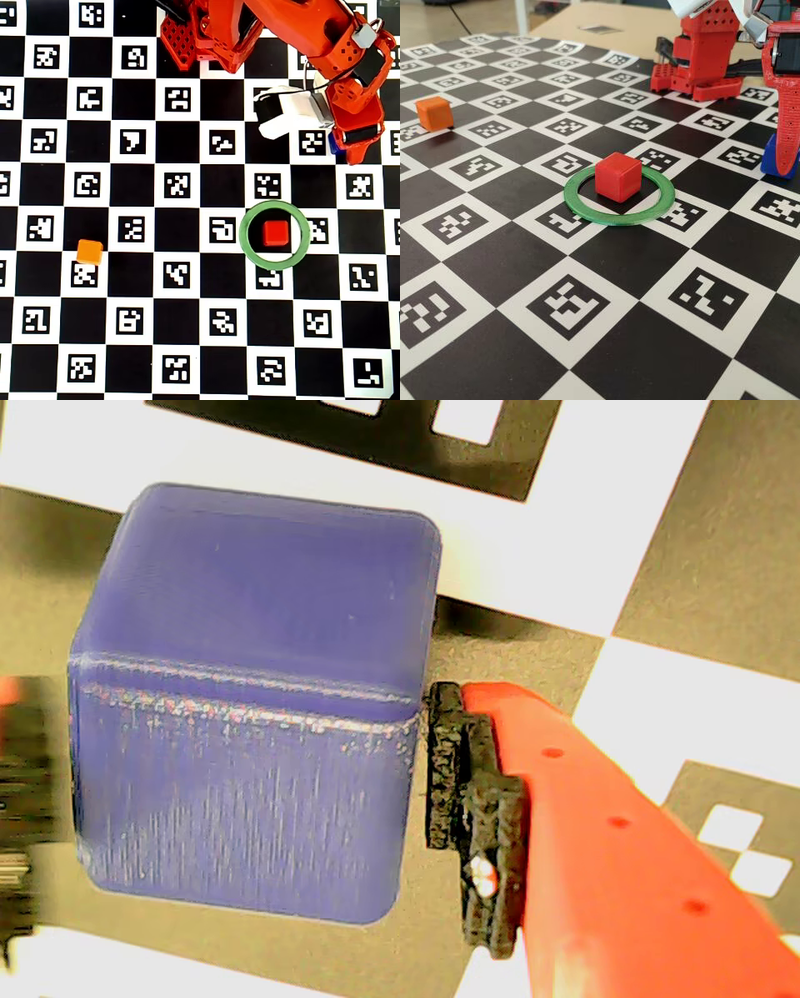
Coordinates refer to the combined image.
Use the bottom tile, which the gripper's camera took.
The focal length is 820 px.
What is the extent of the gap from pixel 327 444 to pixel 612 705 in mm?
34

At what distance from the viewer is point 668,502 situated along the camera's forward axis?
0.211 feet

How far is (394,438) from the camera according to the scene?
6.3 centimetres

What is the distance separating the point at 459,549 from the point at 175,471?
0.079 ft

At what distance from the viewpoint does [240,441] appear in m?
0.064

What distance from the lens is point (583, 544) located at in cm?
6.7

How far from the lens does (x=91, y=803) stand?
0.192 ft

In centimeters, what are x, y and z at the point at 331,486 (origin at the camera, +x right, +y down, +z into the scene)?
(-0.8, -1.7, 6.5)

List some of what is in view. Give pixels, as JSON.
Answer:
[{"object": "blue cube", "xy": [249, 712]}]

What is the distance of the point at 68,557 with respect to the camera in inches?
2.73

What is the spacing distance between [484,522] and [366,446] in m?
0.011

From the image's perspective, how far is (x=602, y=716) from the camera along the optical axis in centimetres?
7.5

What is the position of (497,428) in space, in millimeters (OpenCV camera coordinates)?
(5, -20, 62)

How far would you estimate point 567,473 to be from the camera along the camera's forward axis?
0.209 feet
